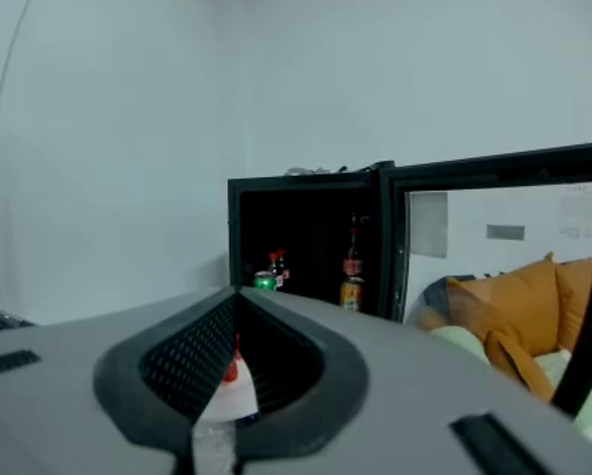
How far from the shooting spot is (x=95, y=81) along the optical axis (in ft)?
1.278

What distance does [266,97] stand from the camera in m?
0.910

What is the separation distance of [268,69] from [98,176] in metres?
0.889

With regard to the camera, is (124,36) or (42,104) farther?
(124,36)

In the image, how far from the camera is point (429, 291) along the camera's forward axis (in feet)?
3.024

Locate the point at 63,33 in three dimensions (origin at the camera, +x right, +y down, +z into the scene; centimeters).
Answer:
(-63.7, -54.9, 24.0)

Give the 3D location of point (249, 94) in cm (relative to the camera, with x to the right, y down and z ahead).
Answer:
(-20.4, -68.5, 92.5)

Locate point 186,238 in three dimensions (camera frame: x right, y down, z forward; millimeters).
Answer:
(-438, 20, 850)

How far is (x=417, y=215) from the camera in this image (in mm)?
404

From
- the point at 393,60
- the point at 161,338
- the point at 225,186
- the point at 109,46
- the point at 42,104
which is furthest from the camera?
the point at 225,186

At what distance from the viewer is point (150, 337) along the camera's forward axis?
0.062 m

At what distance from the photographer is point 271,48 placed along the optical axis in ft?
2.789

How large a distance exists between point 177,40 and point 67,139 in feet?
2.187

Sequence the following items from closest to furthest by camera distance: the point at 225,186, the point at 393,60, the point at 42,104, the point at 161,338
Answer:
the point at 161,338 < the point at 42,104 < the point at 393,60 < the point at 225,186

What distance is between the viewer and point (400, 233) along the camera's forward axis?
41.5 cm

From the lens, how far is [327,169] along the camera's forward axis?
2.996ft

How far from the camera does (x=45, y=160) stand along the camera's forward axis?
32.4 centimetres

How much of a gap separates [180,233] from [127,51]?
72.5cm

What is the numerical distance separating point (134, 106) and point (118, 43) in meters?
0.241

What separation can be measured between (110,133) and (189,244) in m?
0.531

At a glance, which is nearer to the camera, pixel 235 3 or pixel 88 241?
pixel 88 241

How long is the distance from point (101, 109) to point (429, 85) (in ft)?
3.904

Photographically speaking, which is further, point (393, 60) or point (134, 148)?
point (393, 60)
